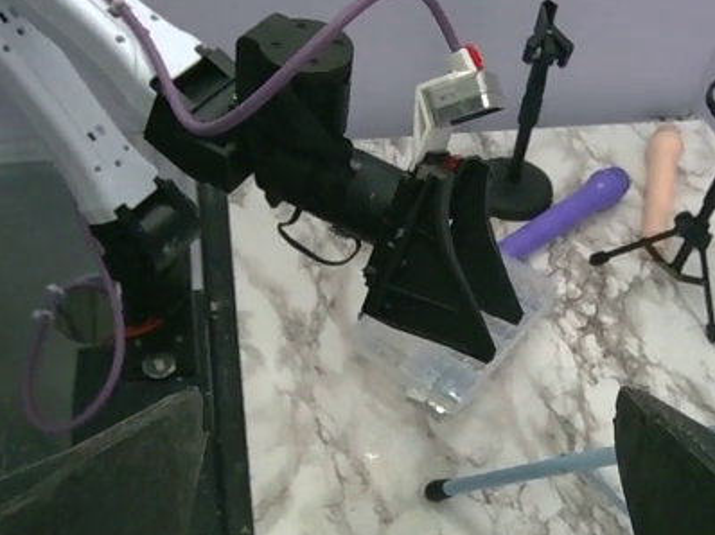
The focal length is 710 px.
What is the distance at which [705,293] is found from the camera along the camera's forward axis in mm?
742

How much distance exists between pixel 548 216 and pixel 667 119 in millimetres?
369

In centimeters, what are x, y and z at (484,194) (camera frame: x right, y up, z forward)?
(9.3, 5.3, 51.4)

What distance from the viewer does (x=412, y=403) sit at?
2.261ft

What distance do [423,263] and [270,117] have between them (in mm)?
132

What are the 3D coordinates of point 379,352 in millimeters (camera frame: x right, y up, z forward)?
(24, -87, 717)

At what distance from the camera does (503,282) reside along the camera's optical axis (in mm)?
520

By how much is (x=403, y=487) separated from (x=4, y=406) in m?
0.38

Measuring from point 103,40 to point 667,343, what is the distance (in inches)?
24.06

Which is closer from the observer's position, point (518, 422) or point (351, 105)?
point (518, 422)

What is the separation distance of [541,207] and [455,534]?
1.421ft

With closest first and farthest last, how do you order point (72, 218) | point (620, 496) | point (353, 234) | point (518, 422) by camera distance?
point (353, 234)
point (620, 496)
point (518, 422)
point (72, 218)

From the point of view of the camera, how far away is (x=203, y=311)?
76.5 cm

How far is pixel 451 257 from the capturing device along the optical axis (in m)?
0.42

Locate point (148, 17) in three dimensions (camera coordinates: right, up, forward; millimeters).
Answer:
(-142, 171, 513)

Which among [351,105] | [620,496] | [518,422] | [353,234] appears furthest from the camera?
[351,105]

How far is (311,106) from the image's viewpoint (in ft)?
1.43

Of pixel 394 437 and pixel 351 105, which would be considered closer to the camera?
pixel 394 437

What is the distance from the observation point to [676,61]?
100.7 cm

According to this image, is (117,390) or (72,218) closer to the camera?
(117,390)

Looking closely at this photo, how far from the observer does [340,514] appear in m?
0.61

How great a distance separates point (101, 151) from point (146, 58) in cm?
15.1

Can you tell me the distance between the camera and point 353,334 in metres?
0.75
